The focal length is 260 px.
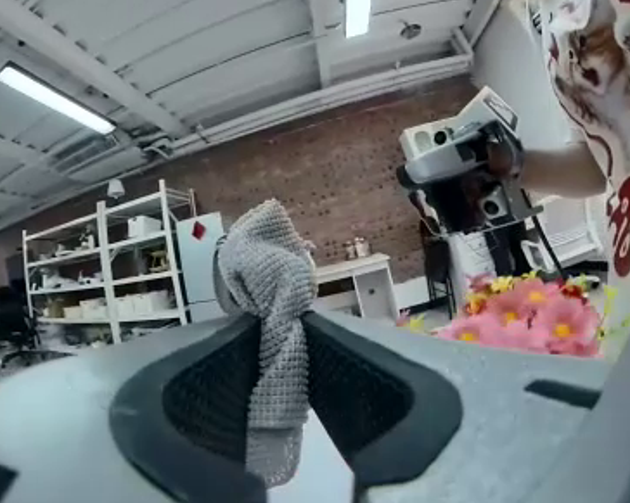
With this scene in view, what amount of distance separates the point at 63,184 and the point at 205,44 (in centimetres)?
370.4

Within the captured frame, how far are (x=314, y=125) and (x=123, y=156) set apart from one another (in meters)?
2.57

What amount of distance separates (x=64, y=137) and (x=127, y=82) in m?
1.46

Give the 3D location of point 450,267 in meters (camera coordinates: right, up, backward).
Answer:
(1.373, -0.198, -2.620)

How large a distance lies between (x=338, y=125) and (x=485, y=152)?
9.998 feet

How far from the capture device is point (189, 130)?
3.04 m

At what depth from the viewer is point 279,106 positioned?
2.61 metres

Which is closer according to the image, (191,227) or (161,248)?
(191,227)

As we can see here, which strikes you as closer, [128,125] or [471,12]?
[471,12]

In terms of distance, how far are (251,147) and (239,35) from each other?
1435mm

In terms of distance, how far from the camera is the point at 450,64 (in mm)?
2457

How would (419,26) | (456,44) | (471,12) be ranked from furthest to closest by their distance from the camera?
1. (456,44)
2. (471,12)
3. (419,26)

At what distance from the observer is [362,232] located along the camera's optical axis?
302.8cm

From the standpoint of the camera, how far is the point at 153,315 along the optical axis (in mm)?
2516

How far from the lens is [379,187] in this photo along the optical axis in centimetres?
297.5

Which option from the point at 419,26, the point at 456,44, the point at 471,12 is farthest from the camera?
the point at 456,44

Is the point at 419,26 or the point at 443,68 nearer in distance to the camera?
the point at 419,26

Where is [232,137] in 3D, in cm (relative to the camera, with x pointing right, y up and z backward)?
(-101.9, 141.0, -293.5)

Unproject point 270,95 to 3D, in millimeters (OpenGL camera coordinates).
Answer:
(-525, 1953, -2869)

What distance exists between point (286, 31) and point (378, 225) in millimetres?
2281

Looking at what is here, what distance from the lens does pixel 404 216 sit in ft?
9.81

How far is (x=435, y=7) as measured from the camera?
1877 mm

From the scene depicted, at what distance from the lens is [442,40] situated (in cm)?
246.0
